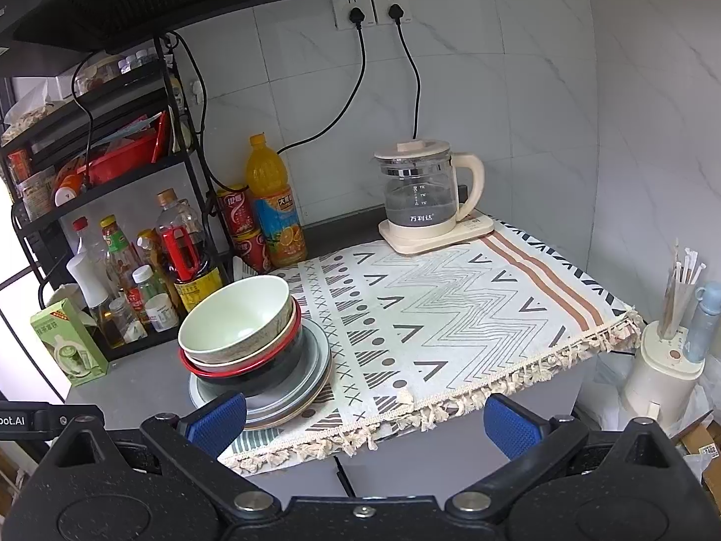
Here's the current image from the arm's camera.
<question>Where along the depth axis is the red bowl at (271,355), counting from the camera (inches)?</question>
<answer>14.7 inches.</answer>
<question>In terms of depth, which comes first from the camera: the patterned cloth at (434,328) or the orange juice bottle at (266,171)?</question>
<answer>The patterned cloth.</answer>
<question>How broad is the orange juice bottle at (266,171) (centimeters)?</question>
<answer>7.3 centimeters.</answer>
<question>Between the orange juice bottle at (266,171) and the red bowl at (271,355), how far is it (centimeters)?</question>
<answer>40.4 centimeters.</answer>
